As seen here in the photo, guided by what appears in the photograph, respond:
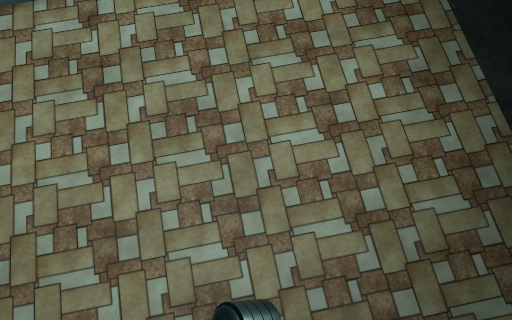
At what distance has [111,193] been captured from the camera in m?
1.592

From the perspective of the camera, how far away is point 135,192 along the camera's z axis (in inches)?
62.70

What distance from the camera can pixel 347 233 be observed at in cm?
152.7

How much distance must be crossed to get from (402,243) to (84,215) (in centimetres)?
101.2

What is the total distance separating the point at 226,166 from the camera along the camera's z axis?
1629 millimetres

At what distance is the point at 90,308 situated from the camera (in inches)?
56.63

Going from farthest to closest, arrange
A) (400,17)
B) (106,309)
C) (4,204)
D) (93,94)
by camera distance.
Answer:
(400,17), (93,94), (4,204), (106,309)

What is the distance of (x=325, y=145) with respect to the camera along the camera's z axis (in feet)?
5.441

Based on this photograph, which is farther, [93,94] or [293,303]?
[93,94]

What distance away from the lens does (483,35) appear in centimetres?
185.0

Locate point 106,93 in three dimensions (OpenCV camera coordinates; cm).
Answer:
(-54.0, -24.0, 175.6)

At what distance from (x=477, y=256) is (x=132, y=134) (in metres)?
1.189

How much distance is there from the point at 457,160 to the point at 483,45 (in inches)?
20.09

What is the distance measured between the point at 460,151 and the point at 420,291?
0.506m

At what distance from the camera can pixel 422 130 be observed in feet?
5.509

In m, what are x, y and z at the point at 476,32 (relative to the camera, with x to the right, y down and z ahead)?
(0.843, -0.487, 1.856)

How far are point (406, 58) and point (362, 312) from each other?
3.093ft

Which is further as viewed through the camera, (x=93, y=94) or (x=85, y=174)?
(x=93, y=94)

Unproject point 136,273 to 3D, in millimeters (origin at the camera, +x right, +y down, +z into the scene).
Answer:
(-364, 346, 1481)

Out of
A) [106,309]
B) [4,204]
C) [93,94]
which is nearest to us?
[106,309]

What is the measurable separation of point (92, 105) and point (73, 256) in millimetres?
545

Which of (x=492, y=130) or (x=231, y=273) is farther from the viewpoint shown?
(x=492, y=130)

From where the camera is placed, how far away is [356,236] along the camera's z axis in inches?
59.95
